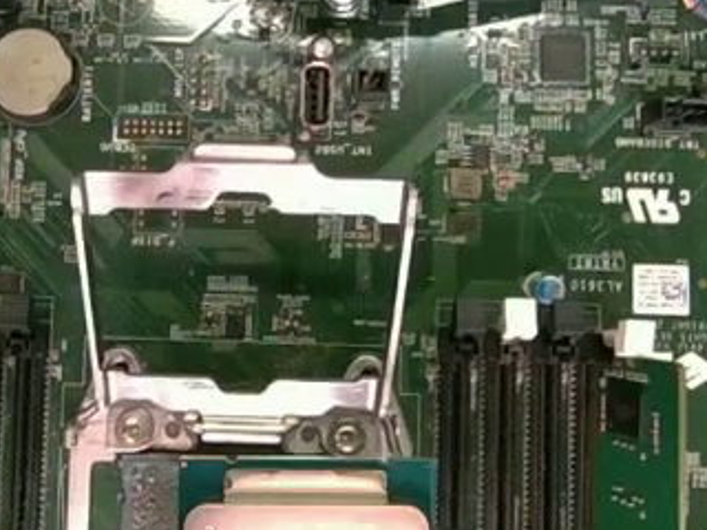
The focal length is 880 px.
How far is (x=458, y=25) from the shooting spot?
204mm

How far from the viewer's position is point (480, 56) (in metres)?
0.205

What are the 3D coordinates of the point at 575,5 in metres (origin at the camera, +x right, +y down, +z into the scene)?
(0.051, -0.061, 0.208)

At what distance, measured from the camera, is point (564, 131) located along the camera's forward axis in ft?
0.677

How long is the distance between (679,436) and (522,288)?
4.7cm

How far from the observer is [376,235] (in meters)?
0.201

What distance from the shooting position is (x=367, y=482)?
0.156 m

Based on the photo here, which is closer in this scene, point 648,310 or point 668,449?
point 668,449

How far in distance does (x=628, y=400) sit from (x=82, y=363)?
11.6cm

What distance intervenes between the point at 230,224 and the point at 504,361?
67 mm

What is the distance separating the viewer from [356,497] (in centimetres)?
15.5

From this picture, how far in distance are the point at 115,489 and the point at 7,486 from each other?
0.024 m

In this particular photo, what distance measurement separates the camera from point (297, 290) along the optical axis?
199mm

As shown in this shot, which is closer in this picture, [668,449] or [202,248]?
[668,449]

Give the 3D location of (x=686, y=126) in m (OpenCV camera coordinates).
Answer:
(0.074, -0.031, 0.204)

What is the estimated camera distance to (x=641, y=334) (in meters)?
0.185

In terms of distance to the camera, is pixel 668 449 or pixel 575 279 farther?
pixel 575 279
